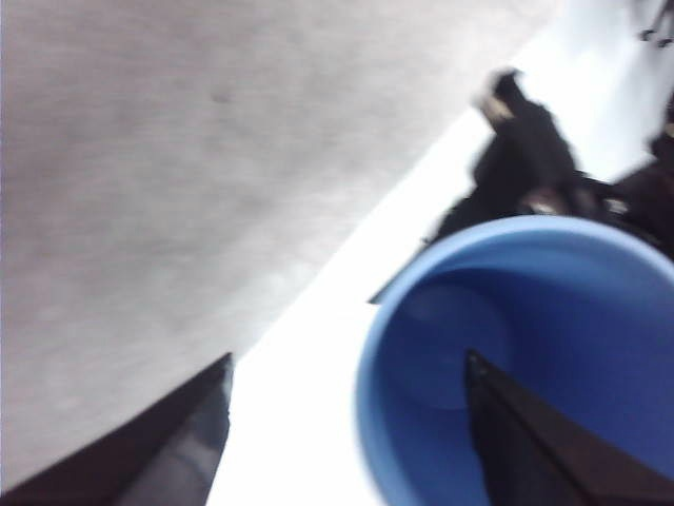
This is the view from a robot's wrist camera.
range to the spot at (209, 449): 104 millimetres
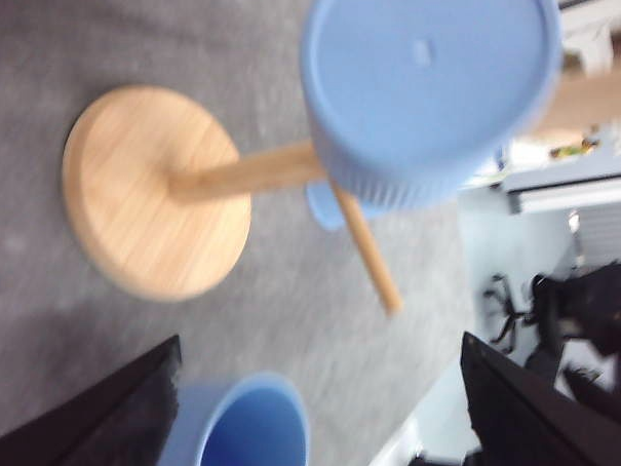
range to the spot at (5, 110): 261 millimetres
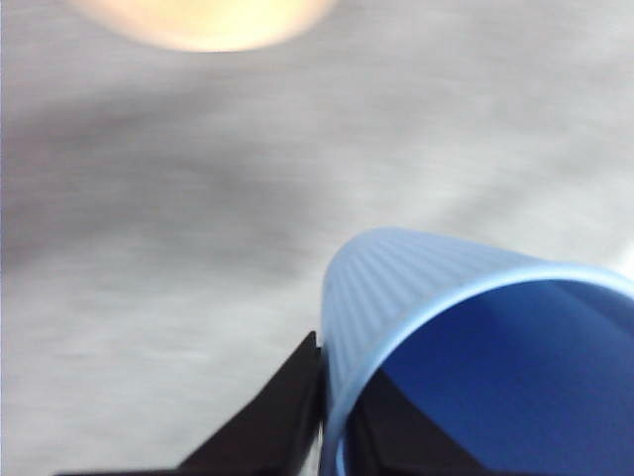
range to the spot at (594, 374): 137 millimetres
